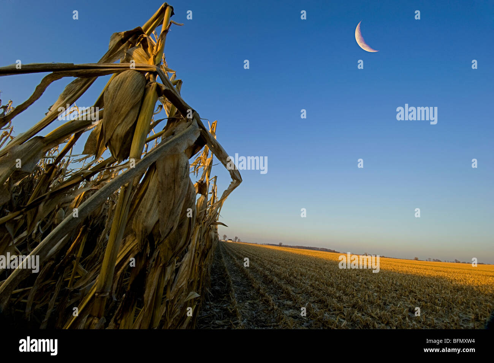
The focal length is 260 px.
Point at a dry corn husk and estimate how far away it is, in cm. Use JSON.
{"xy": [122, 111], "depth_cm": 61.9}
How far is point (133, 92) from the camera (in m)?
0.639
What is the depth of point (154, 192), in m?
0.635
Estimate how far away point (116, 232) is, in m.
0.568
